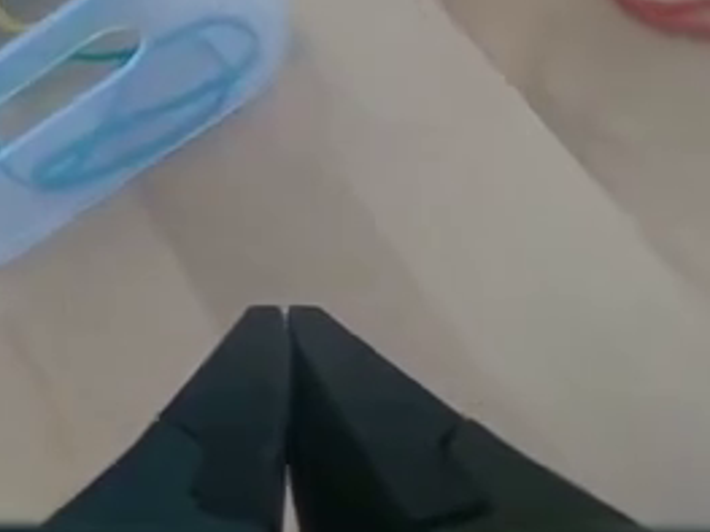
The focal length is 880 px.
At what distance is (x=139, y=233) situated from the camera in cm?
22.6

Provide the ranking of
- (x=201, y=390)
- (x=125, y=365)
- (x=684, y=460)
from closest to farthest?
1. (x=201, y=390)
2. (x=684, y=460)
3. (x=125, y=365)

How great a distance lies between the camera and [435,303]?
210 millimetres

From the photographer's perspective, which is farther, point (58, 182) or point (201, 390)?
point (58, 182)

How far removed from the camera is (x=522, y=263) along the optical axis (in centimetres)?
20.9

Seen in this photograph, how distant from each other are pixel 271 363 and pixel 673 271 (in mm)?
139

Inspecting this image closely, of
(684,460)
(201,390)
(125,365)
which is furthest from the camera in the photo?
(125,365)

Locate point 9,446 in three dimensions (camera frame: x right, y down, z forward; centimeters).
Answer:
(-8.9, 4.7, 21.7)

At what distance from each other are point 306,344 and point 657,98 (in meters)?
0.148

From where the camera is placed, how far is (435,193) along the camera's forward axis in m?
0.216

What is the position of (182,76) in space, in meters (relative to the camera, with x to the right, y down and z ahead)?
(-0.040, -0.044, 0.198)

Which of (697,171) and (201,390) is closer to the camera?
(201,390)

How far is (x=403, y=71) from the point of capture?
225 millimetres

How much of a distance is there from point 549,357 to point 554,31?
7.9cm

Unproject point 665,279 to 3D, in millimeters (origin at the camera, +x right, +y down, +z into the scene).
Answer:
(65, 2, 204)

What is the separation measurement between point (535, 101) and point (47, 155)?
116mm

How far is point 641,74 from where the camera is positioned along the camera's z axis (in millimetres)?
215

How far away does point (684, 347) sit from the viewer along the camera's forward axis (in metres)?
0.200

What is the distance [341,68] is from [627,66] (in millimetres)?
68

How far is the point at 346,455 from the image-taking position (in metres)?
0.080

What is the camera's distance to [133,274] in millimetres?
224
